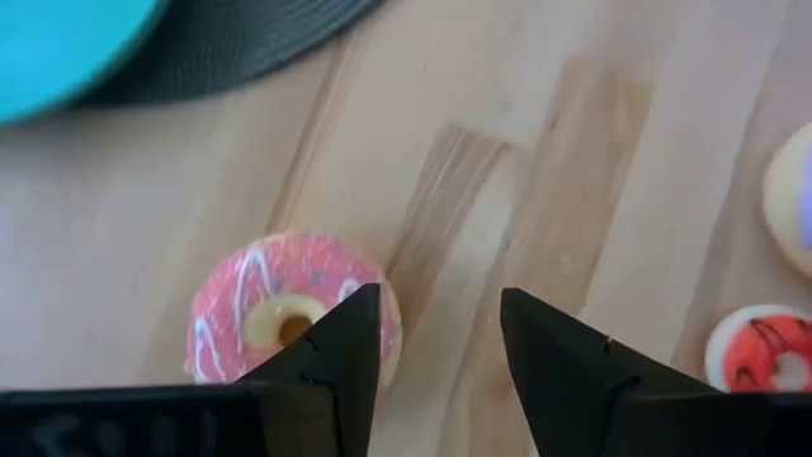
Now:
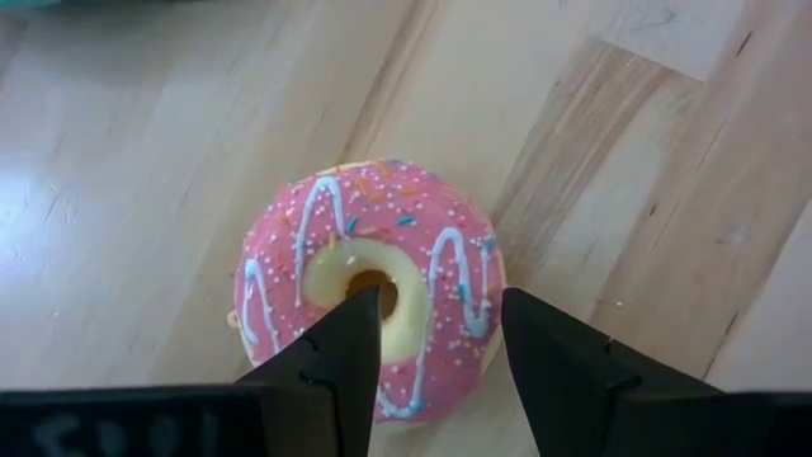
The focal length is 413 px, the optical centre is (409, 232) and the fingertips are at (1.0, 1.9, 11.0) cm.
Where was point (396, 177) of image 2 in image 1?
[307, 245]
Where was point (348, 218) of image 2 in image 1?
[273, 280]
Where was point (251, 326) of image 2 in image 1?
[204, 371]
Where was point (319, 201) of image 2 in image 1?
[249, 269]
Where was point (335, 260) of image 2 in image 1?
[266, 313]
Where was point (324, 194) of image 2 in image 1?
[253, 264]
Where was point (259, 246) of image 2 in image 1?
[205, 309]
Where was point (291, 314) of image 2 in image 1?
[235, 358]
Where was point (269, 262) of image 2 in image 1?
[214, 319]
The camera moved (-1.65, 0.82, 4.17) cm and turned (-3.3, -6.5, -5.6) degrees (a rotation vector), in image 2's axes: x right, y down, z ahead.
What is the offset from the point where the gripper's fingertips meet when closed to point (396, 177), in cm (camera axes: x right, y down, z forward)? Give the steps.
Same point in image 1: (307, 245)
Lens distortion: small
With the camera's turn undone = (307, 245) rotated by (3.3, 6.5, 5.6) degrees = (356, 214)
Disparity in x = 356 − 396 = -40 px
Pixels from centre = 356 − 409 = -53 px
Depth = (focal length × move right − pixels from centre × move ahead) / disparity = (413 × (-1.65) − (-53) × 4.17) / (-40) = (-681.45 − (-221.01)) / (-40) = -460.44 / (-40) = 11.5 cm
Right of the camera = (x − centre x) × depth / focal length = (396 − 409) × 11.5 / 413 = -0.4 cm
Down from the camera = (y − centre y) × depth / focal length = (177 − 232) × 11.5 / 413 = -1.5 cm
Offset = (right, down, depth) − fingertips = (-0.4, -1.5, 11.5) − (1.0, 1.9, 11.0) = (-1.4, -3.4, 0.5) cm
Between the fingers? no
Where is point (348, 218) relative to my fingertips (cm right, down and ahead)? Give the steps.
Same point in image 1: (273, 280)
Lens distortion: small
With the camera's turn undone = (273, 280) rotated by (3.3, 6.5, 5.6) degrees = (321, 244)
Disparity in x = 321 − 348 = -27 px
Pixels from centre = 321 − 409 = -88 px
Depth = (focal length × move right − pixels from centre × move ahead) / disparity = (413 × (-1.65) − (-88) × 4.17) / (-27) = (-681.45 − (-366.96)) / (-27) = -314.49 / (-27) = 11.6 cm
Right of the camera = (x − centre x) × depth / focal length = (348 − 409) × 11.6 / 413 = -1.7 cm
Down from the camera = (y − centre y) × depth / focal length = (218 − 232) × 11.6 / 413 = -0.4 cm
Offset = (right, down, depth) − fingertips = (-1.7, -0.4, 11.6) − (1.0, 1.9, 11.0) = (-2.7, -2.3, 0.6) cm
Between the fingers? no
